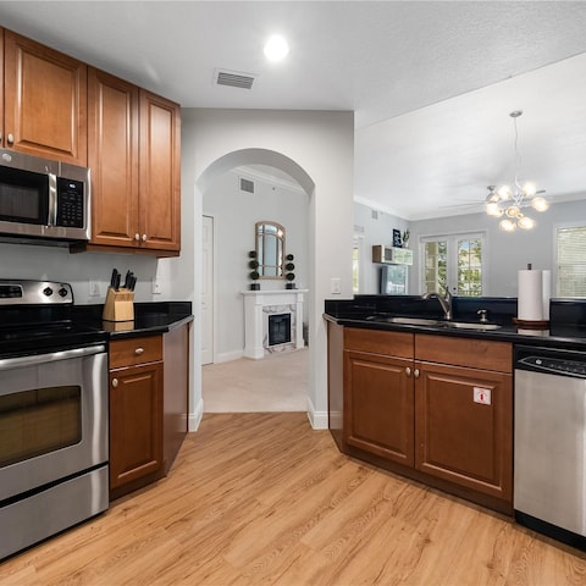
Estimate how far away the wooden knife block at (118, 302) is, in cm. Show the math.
Endpoints: (120, 287), (120, 322)
True span ≈ 22.2 cm
Span in the image = 322 − 287 = 35 px
Focal length ≈ 340 px
Depth = focal length × true span ÷ span in the image = 340 × 22.2 ÷ 35 = 215.7 cm
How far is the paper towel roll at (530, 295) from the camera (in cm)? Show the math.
Endpoints: (530, 269), (530, 322)
True span ≈ 30.6 cm
Span in the image = 322 − 269 = 53 px
Depth = focal length × true span ÷ span in the image = 340 × 30.6 ÷ 53 = 196.3 cm
